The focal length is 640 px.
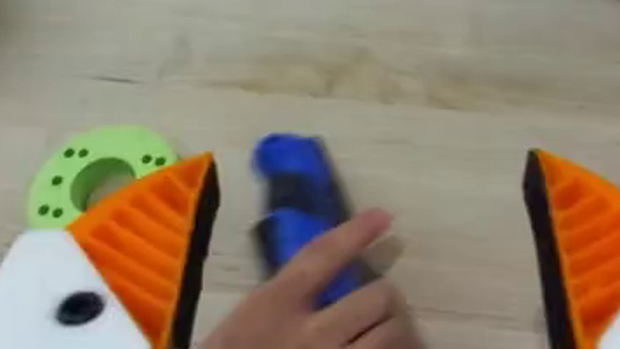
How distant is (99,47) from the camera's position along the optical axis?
1.420ft

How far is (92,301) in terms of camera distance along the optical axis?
9.8cm

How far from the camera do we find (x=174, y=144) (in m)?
0.42

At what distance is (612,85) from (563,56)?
34 millimetres

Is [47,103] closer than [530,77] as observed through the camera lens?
No

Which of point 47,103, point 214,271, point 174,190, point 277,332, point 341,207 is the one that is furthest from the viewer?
point 47,103

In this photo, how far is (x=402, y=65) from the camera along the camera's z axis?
39.7cm

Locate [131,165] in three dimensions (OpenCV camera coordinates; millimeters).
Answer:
(-111, -6, 408)

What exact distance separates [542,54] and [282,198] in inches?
7.26

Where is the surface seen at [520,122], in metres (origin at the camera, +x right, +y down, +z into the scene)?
(0.129, -0.032, 0.380)

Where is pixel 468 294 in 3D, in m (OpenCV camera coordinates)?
(0.094, 0.071, 0.376)

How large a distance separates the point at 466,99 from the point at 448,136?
0.084ft

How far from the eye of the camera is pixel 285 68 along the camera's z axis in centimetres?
41.1

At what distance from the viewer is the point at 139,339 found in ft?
0.30

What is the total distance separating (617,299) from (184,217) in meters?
0.08

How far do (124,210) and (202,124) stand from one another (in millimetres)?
298

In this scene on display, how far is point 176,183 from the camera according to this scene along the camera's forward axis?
5.17 inches

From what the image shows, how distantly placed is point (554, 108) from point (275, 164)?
0.17 m

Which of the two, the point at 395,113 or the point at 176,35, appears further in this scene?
the point at 176,35

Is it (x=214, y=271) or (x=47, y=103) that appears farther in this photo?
(x=47, y=103)

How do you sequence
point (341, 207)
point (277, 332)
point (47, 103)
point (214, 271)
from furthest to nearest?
point (47, 103)
point (214, 271)
point (341, 207)
point (277, 332)

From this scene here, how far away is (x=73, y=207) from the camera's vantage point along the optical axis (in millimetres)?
407

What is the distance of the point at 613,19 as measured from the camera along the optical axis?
14.92 inches
